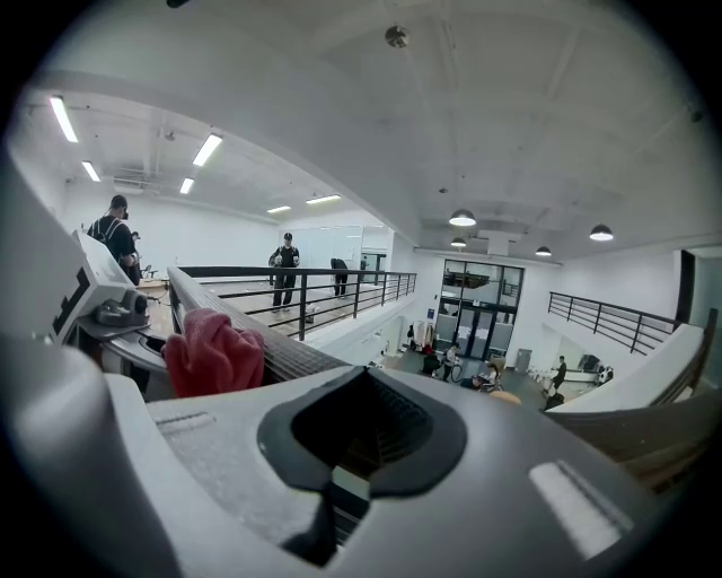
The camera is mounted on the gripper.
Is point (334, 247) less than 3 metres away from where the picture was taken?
No.
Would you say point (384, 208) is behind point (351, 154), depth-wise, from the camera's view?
Yes.
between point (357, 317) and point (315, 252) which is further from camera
point (315, 252)
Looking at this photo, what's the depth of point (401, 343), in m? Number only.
7.78
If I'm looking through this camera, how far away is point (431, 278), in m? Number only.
7.13
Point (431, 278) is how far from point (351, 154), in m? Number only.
6.15
